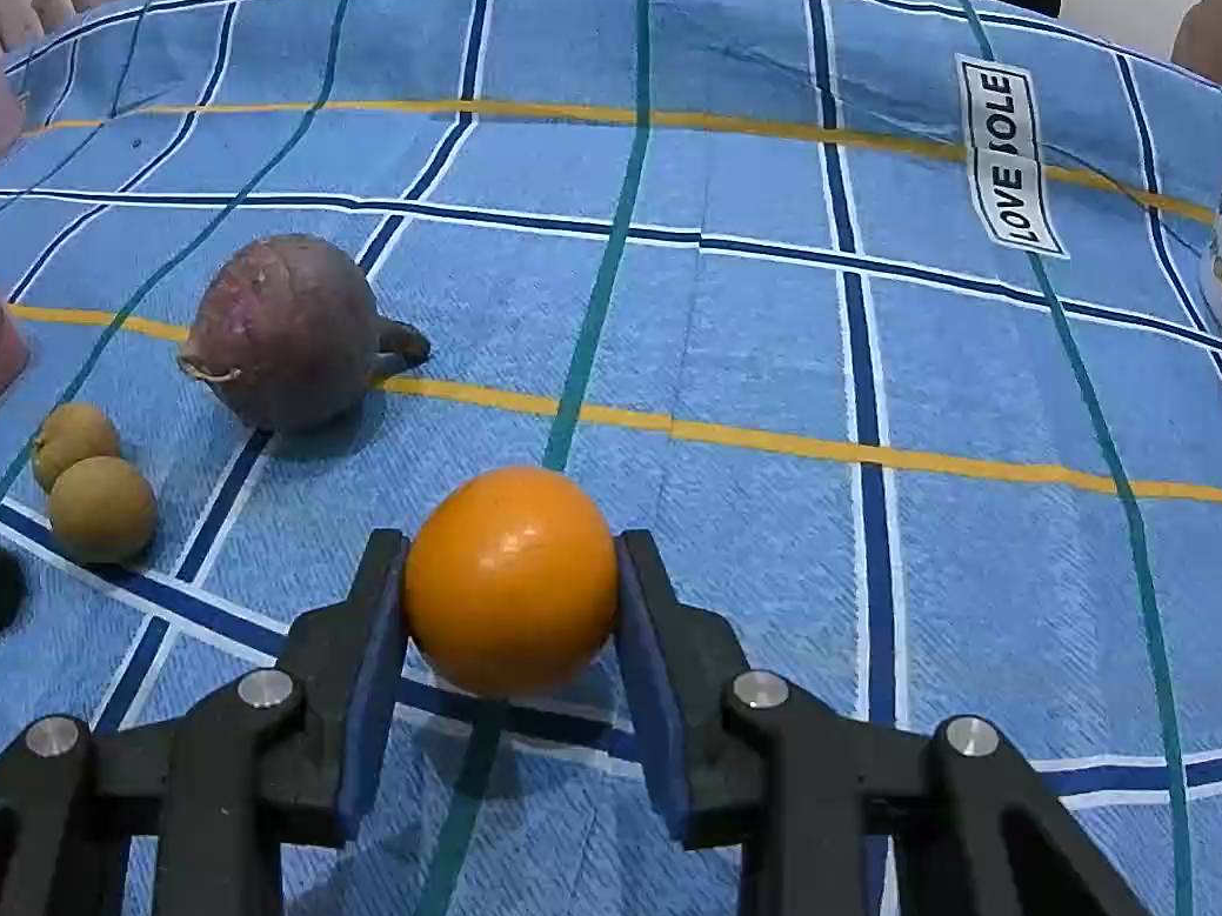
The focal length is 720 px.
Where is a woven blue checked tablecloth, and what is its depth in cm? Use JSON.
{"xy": [733, 308], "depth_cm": 20.1}
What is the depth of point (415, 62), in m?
0.318
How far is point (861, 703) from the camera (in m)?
0.116
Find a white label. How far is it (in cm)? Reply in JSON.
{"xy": [1012, 175], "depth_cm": 23.2}
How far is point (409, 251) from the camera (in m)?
0.237
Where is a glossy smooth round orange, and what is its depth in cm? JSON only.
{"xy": [512, 579], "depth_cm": 10.2}
